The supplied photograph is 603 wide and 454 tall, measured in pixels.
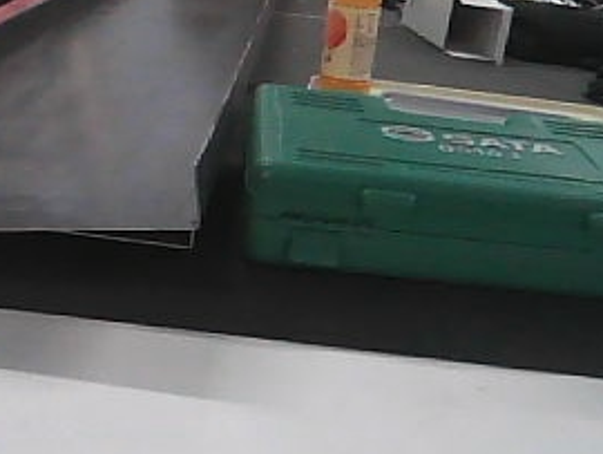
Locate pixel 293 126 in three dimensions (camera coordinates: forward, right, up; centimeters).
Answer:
(83.6, -0.6, 7.6)

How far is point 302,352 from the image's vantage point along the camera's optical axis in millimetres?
725

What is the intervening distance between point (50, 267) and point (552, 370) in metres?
0.347

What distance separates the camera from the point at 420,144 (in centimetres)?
83.4

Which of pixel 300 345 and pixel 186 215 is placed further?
pixel 300 345

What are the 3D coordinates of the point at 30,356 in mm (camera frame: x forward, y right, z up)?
(666, -165, -79)

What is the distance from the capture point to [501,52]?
174.4 centimetres

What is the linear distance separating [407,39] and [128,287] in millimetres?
1217

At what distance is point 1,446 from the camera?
1.850 feet

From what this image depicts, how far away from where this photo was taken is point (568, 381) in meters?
0.735

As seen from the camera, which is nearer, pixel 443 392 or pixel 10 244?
pixel 443 392

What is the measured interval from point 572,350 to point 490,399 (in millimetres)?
92

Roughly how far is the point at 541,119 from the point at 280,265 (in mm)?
321

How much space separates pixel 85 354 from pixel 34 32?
822 mm

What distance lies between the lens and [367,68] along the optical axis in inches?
52.12

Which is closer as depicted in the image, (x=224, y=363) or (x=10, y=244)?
(x=224, y=363)

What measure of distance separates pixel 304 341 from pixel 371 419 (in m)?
0.107

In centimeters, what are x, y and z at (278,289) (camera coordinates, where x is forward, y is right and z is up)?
(75.1, -1.6, -4.3)

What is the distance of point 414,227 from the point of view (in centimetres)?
75.2

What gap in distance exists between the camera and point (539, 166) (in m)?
0.817

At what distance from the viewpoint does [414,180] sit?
748 mm
